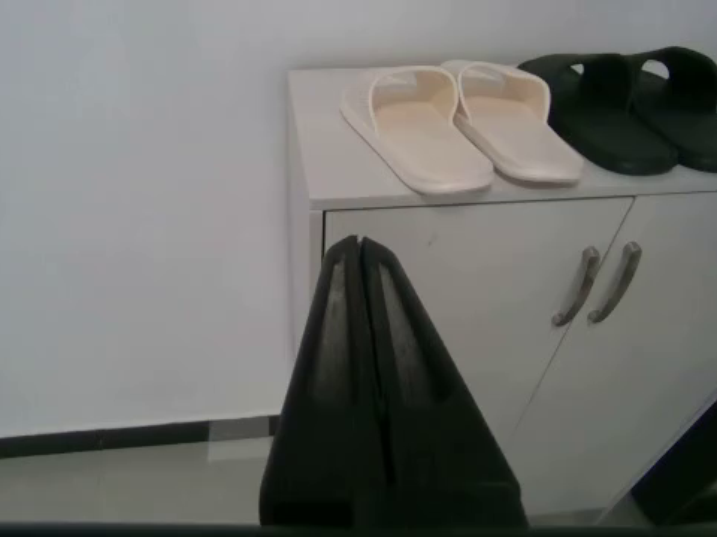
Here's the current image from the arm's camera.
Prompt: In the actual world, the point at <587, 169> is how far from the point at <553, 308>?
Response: Roughly 12.7 cm in a straight line.

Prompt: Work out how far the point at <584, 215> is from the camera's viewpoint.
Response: It's about 37.8 cm away.

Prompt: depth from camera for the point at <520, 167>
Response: Its depth is about 34.4 cm.

